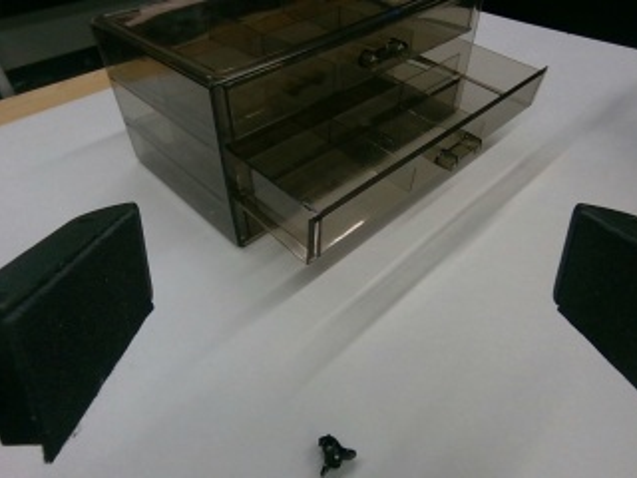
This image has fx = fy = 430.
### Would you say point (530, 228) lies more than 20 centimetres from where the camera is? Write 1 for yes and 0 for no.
1

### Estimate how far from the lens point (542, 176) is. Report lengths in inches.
That's 12.5 inches.

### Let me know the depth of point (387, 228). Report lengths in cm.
I'd estimate 28.2 centimetres.

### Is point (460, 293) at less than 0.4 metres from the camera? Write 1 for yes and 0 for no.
1

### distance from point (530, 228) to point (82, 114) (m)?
Close to 0.389 metres.

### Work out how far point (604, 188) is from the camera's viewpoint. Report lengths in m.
Maybe 0.306 metres.

